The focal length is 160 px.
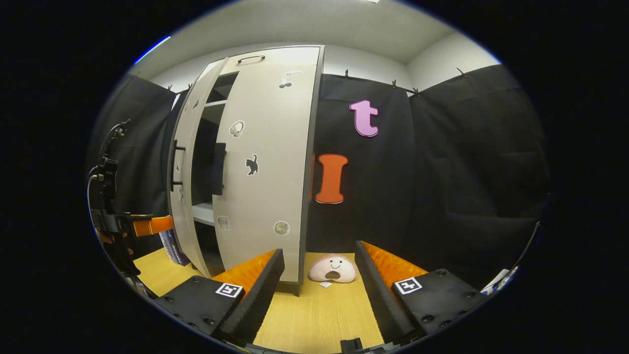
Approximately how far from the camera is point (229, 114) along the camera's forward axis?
14.85 inches

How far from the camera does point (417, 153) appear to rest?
919mm

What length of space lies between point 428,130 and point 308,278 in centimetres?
126.2

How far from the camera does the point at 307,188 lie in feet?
1.374

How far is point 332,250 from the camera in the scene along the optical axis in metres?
0.928

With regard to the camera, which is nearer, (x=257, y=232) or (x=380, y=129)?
(x=257, y=232)

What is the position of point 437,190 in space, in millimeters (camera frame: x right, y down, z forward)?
(761, 68, 771)

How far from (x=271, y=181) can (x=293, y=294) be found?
53.6cm

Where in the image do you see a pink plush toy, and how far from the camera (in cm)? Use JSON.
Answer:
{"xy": [334, 268], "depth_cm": 59.0}

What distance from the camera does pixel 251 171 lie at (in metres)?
0.392

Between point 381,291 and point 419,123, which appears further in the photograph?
point 419,123

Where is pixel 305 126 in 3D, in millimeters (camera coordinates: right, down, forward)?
(-30, -170, 405)

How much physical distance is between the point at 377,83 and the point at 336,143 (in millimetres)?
749

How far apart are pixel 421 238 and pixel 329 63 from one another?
5.635 feet

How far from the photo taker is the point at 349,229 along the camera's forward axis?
36.31 inches

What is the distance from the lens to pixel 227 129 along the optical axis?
1.240ft

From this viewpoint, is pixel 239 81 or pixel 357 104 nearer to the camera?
pixel 239 81

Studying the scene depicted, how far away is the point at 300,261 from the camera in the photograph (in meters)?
0.430
